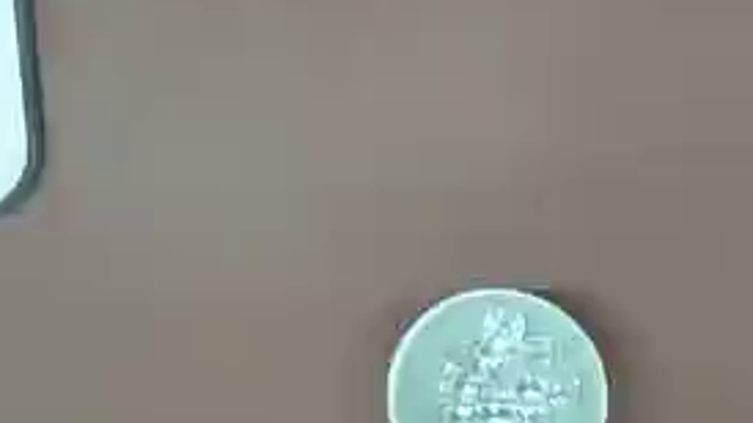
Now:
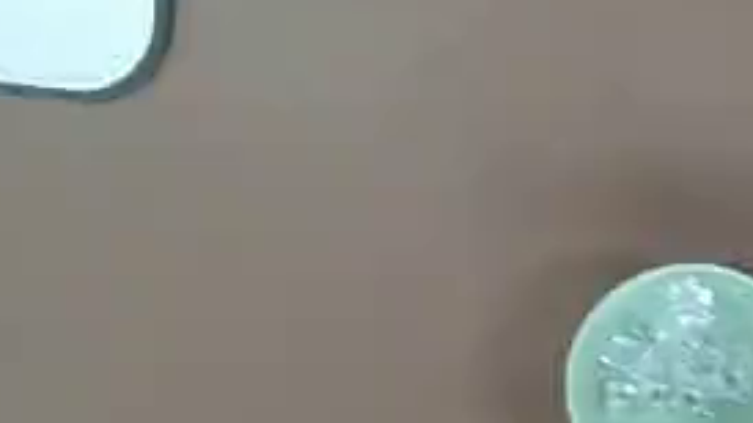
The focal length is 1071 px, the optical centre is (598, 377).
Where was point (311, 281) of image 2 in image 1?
[166, 338]
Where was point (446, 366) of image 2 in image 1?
[290, 403]
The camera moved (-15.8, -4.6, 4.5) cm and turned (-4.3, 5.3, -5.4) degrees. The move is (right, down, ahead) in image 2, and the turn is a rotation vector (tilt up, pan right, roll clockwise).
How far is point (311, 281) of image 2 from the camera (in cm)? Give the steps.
Same point in image 1: (166, 338)
Lens distortion: small
With the camera's turn undone = (166, 338) rotated by (4.3, -5.3, 5.4) degrees = (52, 206)
Disparity in x = 52 - 311 = -259 px
Pixels from centre = 52 - 598 = -546 px
Depth = (focal length · move right - pixels from centre · move ahead) / disparity = (1071 · (-15.8) - (-546) · 4.5) / (-259) = (-16921.8 - (-2457)) / (-259) = -14464.8 / (-259) = 55.8 cm
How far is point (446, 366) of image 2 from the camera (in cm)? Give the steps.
Same point in image 1: (290, 403)
Lens distortion: small
With the camera's turn undone = (290, 403) rotated by (4.3, -5.3, 5.4) degrees = (182, 287)
Disparity in x = 182 - 446 = -264 px
Pixels from centre = 182 - 598 = -416 px
Depth = (focal length · move right - pixels from centre · move ahead) / disparity = (1071 · (-15.8) - (-416) · 4.5) / (-264) = (-16921.8 - (-1872)) / (-264) = -15049.8 / (-264) = 57.0 cm
